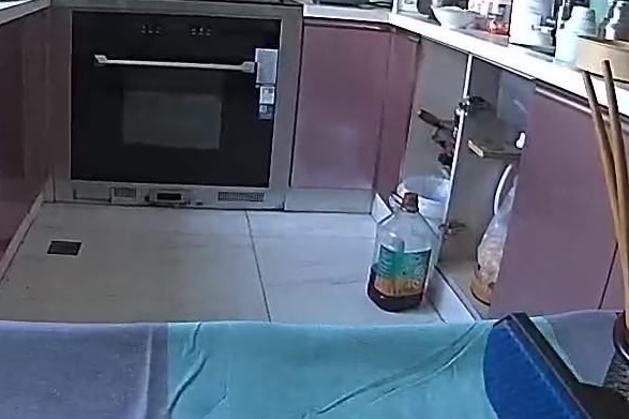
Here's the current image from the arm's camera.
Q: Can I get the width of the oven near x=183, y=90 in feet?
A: 2.7 ft.
